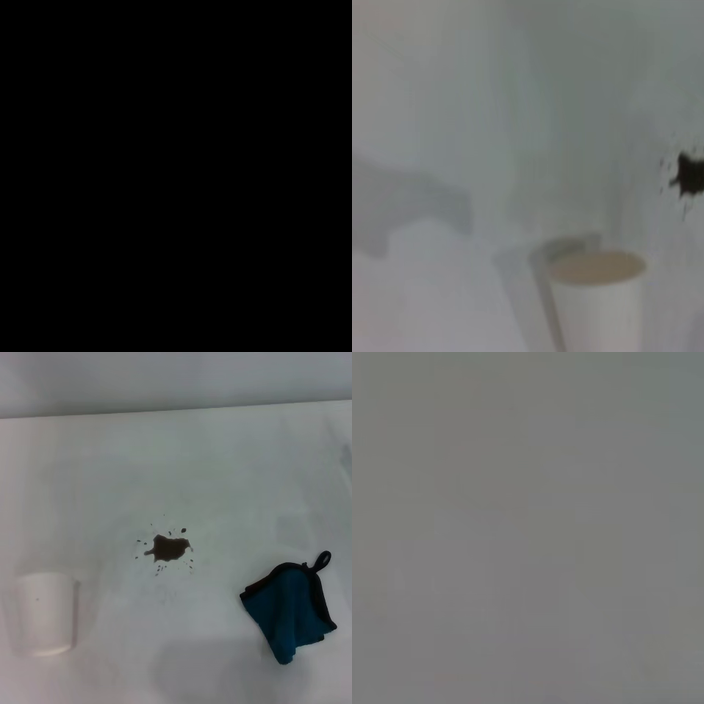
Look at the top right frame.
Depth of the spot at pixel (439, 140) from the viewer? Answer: 33.2cm
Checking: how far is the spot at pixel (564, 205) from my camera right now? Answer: 37.5cm
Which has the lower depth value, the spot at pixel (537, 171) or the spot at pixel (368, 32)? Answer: the spot at pixel (368, 32)
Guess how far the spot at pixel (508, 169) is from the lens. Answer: 35.5cm
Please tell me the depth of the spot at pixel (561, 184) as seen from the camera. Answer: 37.5cm
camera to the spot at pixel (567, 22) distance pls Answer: 35.9cm
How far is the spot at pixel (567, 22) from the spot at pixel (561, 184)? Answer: 12.0cm
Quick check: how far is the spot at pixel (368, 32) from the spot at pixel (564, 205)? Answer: 18.6cm
